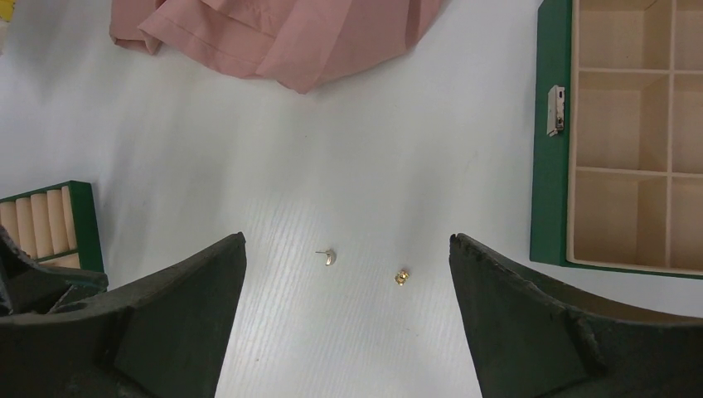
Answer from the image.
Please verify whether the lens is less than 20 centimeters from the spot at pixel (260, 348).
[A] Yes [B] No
B

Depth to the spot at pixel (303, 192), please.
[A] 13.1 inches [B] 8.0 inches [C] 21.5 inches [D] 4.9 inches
A

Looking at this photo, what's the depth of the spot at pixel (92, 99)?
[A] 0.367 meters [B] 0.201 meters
A

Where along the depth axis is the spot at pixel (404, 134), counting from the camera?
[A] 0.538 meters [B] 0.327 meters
B

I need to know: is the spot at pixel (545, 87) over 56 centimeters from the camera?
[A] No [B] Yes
A

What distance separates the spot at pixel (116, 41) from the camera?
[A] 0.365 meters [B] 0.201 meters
A

